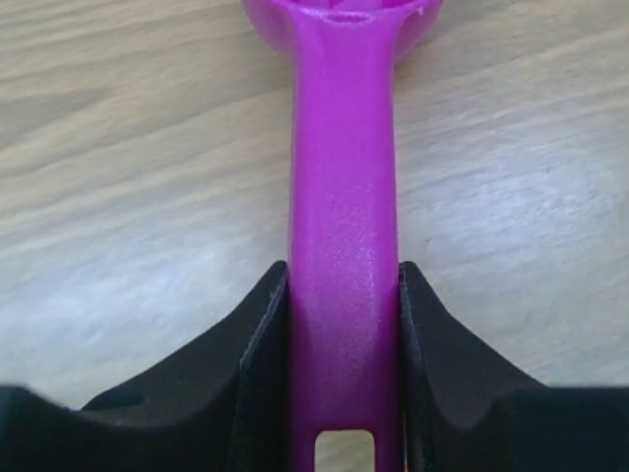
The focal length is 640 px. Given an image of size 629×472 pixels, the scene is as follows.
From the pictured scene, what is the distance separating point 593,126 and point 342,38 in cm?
9.4

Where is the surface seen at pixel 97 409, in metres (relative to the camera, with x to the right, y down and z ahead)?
(-0.024, 0.019, 0.076)

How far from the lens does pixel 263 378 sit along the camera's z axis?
0.099 metres

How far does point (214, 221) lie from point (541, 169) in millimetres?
102

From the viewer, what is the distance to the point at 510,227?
191mm

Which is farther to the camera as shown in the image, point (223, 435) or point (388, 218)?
point (388, 218)

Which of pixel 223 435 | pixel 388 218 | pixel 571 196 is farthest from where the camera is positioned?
pixel 571 196

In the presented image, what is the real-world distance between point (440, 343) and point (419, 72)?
12.3 centimetres

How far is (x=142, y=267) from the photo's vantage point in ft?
0.666

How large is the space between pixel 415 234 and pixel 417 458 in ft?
0.375

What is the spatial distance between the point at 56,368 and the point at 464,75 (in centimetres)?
15.4

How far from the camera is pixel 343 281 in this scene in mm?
125

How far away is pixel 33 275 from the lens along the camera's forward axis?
0.678ft

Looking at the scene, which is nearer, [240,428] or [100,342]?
[240,428]

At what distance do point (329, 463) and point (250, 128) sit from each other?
10.4 cm

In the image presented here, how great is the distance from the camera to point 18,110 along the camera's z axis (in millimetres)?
213

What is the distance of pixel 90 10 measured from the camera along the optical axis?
0.702ft

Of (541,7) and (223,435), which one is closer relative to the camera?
(223,435)

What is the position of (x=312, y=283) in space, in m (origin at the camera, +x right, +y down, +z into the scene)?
(0.000, 0.009, 0.125)

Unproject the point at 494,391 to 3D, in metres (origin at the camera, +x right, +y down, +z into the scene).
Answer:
(0.022, 0.019, 0.079)

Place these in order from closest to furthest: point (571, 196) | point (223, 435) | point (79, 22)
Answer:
point (223, 435)
point (571, 196)
point (79, 22)

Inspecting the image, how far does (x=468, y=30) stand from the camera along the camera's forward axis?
0.199 metres

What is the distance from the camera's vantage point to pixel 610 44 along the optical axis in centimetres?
19.3
